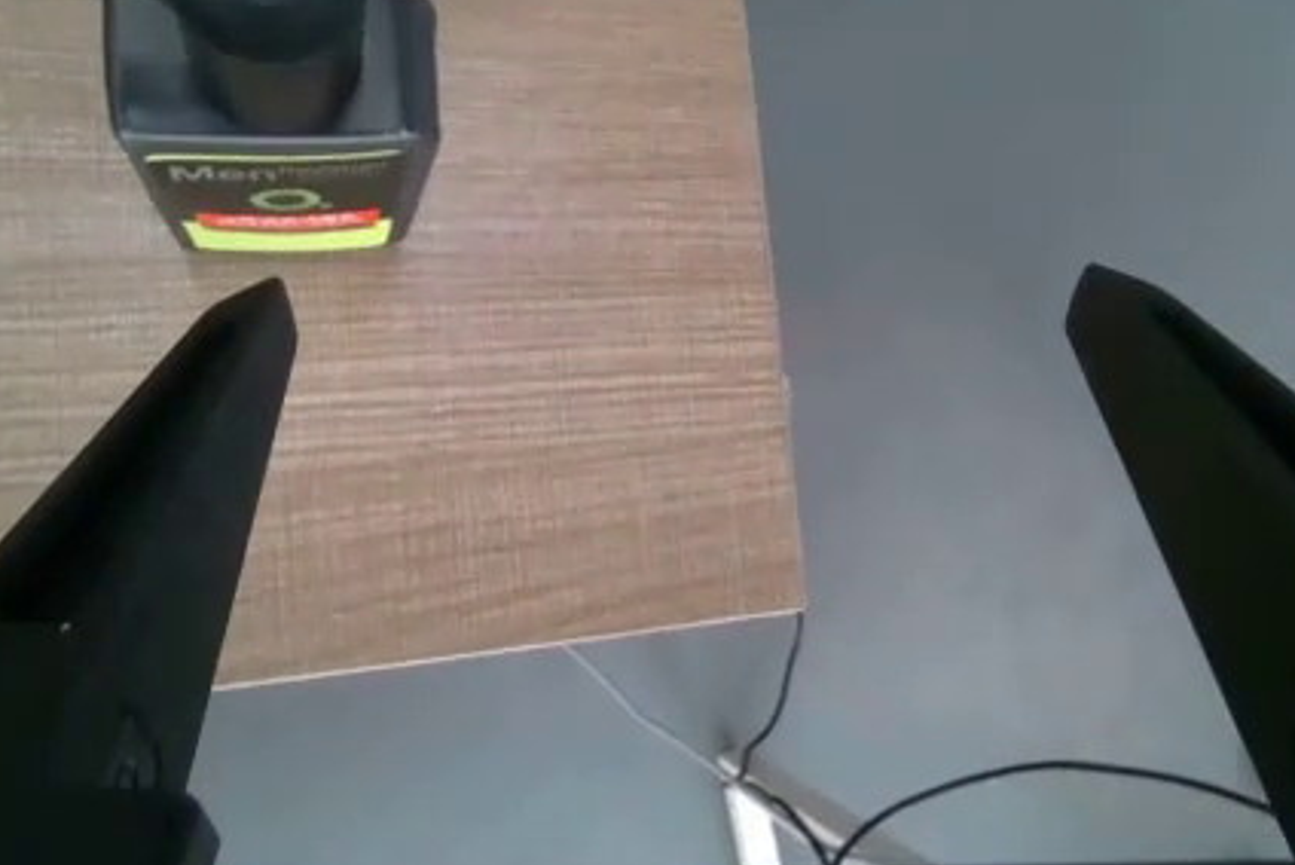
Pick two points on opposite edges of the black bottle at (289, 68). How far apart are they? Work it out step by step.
True span ≈ 6.4 cm
Edges: (112, 101), (436, 41)
Span in the image = sqrt((436 - 112)^2 + (101 - 41)^2) = 330 px
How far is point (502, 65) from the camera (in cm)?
31.2
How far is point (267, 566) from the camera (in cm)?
27.7
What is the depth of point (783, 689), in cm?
105.9
